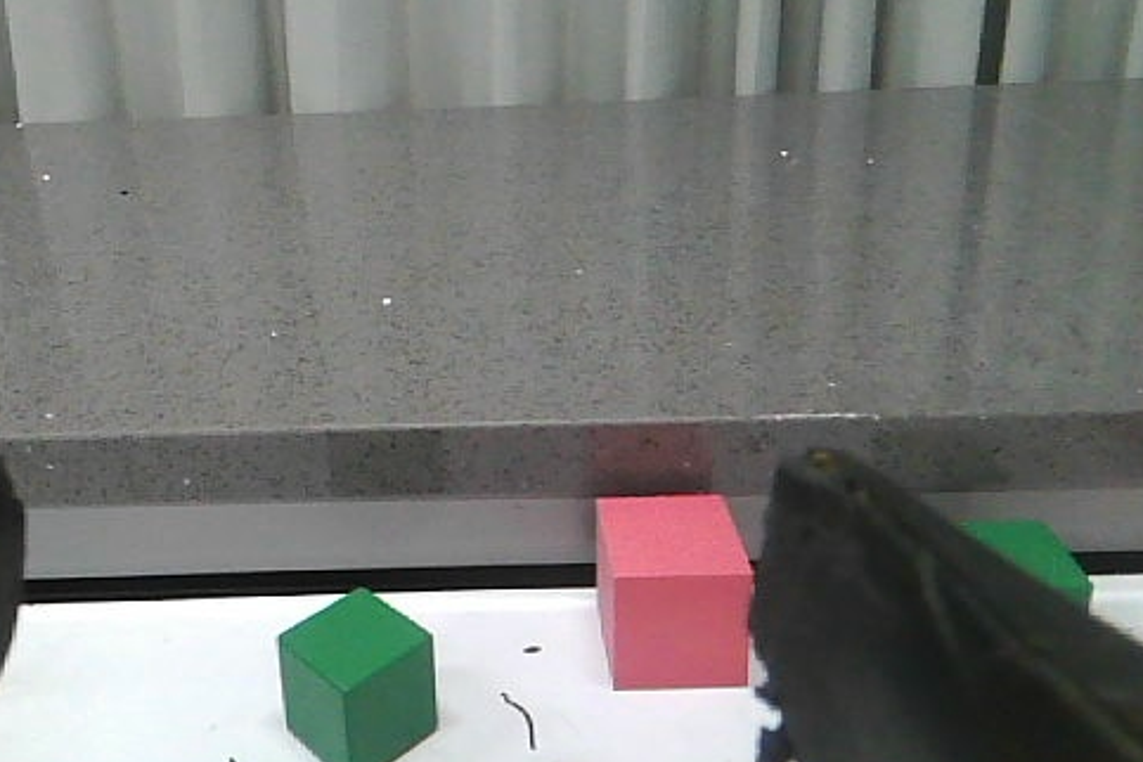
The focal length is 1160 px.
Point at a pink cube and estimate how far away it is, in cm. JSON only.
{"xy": [675, 569], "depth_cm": 50.3}
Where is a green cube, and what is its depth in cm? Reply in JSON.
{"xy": [358, 666], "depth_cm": 47.2}
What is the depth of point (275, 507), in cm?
58.3
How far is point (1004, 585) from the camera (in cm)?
7.9
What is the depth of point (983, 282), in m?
0.691
